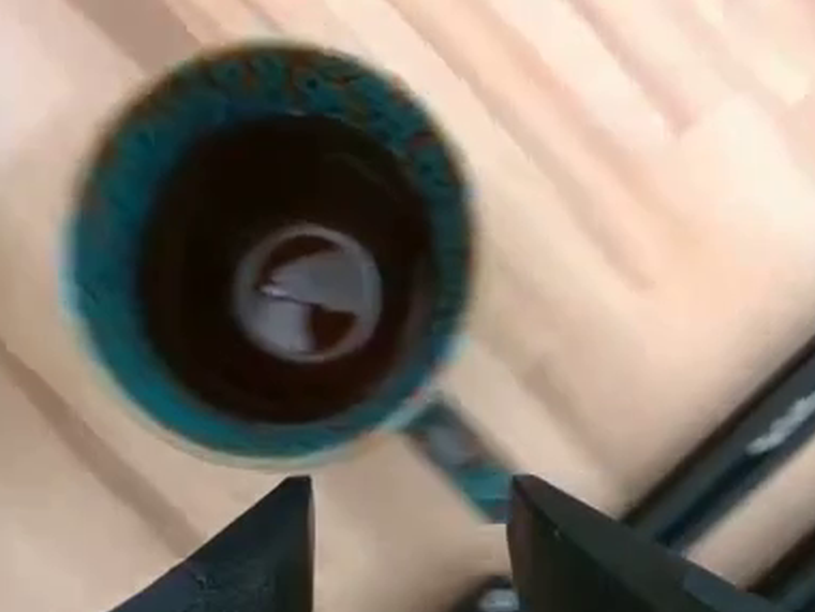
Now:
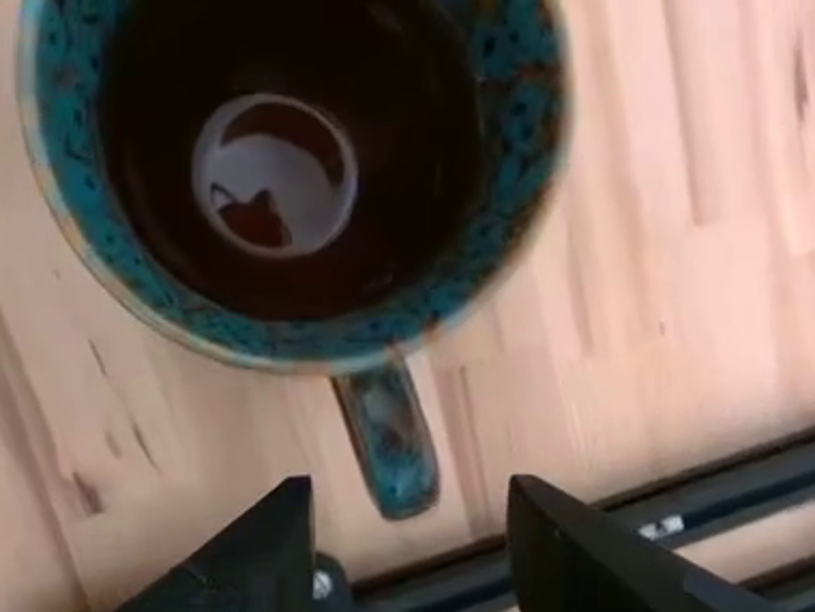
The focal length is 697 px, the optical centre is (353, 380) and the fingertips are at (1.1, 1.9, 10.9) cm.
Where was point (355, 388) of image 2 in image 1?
[418, 436]
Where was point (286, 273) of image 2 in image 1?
[359, 358]
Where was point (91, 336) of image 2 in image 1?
[234, 492]
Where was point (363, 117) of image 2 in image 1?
[346, 216]
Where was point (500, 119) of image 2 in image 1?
[418, 181]
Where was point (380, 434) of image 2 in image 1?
[463, 463]
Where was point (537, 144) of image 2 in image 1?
[451, 186]
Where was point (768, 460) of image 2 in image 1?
out of view
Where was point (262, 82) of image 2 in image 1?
[262, 228]
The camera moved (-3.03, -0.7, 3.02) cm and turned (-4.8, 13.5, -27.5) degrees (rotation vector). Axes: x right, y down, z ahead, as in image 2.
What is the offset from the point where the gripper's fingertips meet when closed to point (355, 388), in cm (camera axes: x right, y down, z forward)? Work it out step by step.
Same point in image 1: (418, 436)
Lens distortion: small
Without the rotation = (418, 436) rotated by (4.8, -13.5, 27.5) degrees = (239, 364)
Shift in x = 239 - 355 = -116 px
Pixels from centre = 239 - 353 = -114 px
Depth = (focal length * move right - pixels from centre * move ahead) / shift = (697 * (-3.03) - (-114) * 3.02) / (-116) = (-2111.91 - (-344.28)) / (-116) = -1767.63 / (-116) = 15.2 cm
Right of the camera = (x - centre x) * depth / focal length = (355 - 353) * 15.2 / 697 = 0.0 cm
Down from the camera = (y - centre y) * depth / focal length = (388 - 380) * 15.2 / 697 = 0.2 cm
From the fingertips = (right, down, depth) - fingertips = (0.0, 0.2, 15.2) - (1.1, 1.9, 10.9) = (-1.1, -1.7, 4.3) cm
Between the fingers? no
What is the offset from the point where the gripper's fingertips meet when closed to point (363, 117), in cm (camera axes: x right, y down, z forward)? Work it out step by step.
Same point in image 1: (346, 216)
Lens distortion: small
Without the rotation = (346, 216) rotated by (4.8, -13.5, 27.5) degrees = (278, 128)
Shift in x = 278 - 363 = -85 px
Pixels from centre = 278 - 353 = -75 px
Depth = (focal length * move right - pixels from centre * move ahead) / shift = (697 * (-3.03) - (-75) * 3.02) / (-85) = (-2111.91 - (-226.5)) / (-85) = -1885.41 / (-85) = 22.2 cm
Right of the camera = (x - centre x) * depth / focal length = (363 - 353) * 22.2 / 697 = 0.3 cm
Down from the camera = (y - centre y) * depth / focal length = (117 - 380) * 22.2 / 697 = -8.4 cm
From the fingertips = (right, down, depth) - fingertips = (0.3, -8.4, 22.2) - (1.1, 1.9, 10.9) = (-0.8, -10.3, 11.3) cm
Between the fingers? no
